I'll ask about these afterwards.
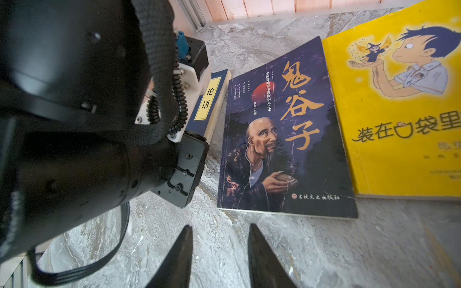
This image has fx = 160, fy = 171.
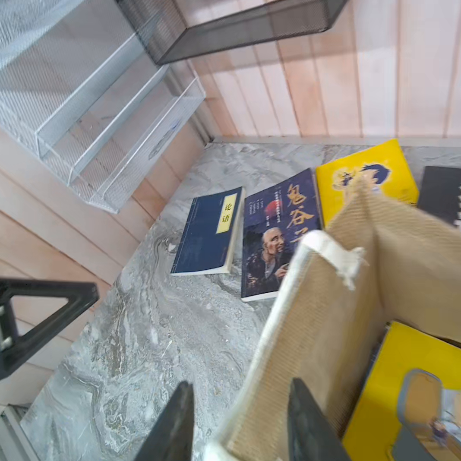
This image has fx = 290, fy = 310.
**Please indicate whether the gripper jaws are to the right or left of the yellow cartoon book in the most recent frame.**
Left

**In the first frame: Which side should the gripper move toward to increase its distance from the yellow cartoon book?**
Left

